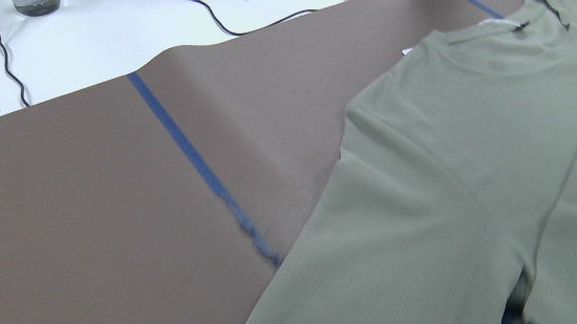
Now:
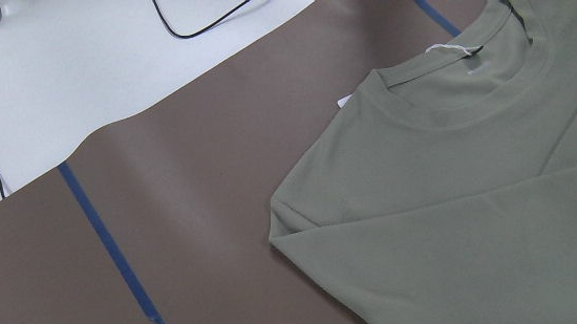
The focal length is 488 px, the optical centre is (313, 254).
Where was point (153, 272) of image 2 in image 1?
[224, 156]
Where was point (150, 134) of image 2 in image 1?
[222, 59]
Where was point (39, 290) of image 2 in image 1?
[98, 164]
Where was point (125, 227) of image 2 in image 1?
[195, 121]
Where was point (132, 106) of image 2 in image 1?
hidden
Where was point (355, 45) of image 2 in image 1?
[413, 17]
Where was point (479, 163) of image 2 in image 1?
[539, 98]
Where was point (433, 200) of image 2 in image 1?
[501, 120]
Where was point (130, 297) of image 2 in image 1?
[198, 174]
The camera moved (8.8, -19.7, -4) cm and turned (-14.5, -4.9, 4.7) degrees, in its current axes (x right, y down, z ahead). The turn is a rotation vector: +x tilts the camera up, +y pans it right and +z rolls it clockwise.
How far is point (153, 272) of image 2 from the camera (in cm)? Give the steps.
Match in image 1: (224, 156)
Lens distortion: small
With the camera's turn undone = (224, 156) rotated by (14.5, 4.9, -4.7) degrees = (247, 27)
Parallax in y = 27 - 272 = -245 px
Pixels from centre = 27 - 254 = -227 px
Depth = (focal length * move down - pixels from centre * move ahead) / parallax = (488 * (-19.7) - (-227) * (-4)) / (-245) = (-9613.6 - 908) / (-245) = -10521.6 / (-245) = 42.9 cm
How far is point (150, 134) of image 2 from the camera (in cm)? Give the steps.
Match in image 1: (222, 59)
Lens distortion: small
With the camera's turn undone = (222, 59) rotated by (14.5, 4.9, -4.7) degrees = (231, -92)
Parallax in y = -92 - 134 = -226 px
Pixels from centre = -92 - 254 = -346 px
Depth = (focal length * move down - pixels from centre * move ahead) / parallax = (488 * (-19.7) - (-346) * (-4)) / (-226) = (-9613.6 - 1384) / (-226) = -10997.6 / (-226) = 48.7 cm
